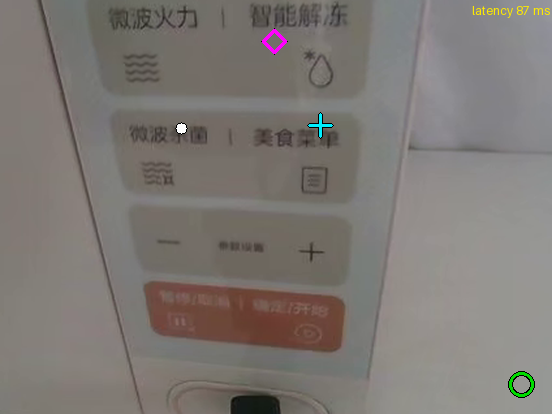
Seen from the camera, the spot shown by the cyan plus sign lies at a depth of 115 millimeters.
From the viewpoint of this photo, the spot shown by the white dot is 119 millimeters away.
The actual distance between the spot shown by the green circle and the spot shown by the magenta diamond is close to 209 millimeters.
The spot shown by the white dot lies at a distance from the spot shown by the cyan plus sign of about 32 millimeters.
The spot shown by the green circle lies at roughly 239 millimeters from the camera.
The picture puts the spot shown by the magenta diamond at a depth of 106 millimeters.
